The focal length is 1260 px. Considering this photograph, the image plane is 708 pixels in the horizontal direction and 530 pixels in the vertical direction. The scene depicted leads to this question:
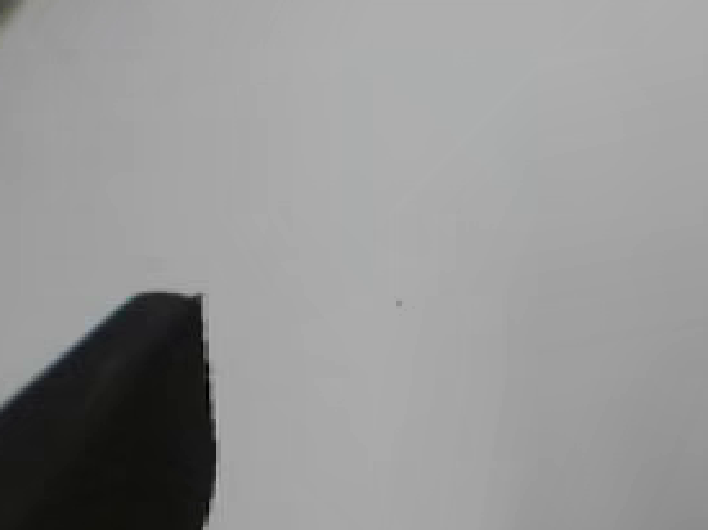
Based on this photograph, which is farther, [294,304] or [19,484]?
[294,304]

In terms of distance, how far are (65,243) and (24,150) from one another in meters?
0.038

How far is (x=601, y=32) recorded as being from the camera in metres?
0.386

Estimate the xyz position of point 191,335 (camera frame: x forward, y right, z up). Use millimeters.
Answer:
(120, -14, -6)

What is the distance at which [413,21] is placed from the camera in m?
0.403

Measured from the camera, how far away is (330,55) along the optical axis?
1.327 ft

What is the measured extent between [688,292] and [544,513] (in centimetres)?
7.2

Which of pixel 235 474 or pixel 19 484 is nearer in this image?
pixel 19 484

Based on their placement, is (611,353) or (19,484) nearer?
(19,484)

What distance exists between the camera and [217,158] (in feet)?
1.300

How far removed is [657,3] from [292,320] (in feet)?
0.492

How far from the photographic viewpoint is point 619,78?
37.8cm

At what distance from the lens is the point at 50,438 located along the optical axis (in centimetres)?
9.5

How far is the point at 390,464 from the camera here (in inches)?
13.53

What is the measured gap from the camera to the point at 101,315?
382 mm

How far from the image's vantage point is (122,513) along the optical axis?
10.4cm

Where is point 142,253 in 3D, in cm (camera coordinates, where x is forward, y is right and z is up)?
(38.8, -6.1, 0.4)

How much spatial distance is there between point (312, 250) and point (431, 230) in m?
0.035

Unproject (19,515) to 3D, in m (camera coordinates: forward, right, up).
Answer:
(0.087, -0.021, -0.016)

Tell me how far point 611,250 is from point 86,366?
0.874 feet

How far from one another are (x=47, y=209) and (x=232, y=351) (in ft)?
0.259
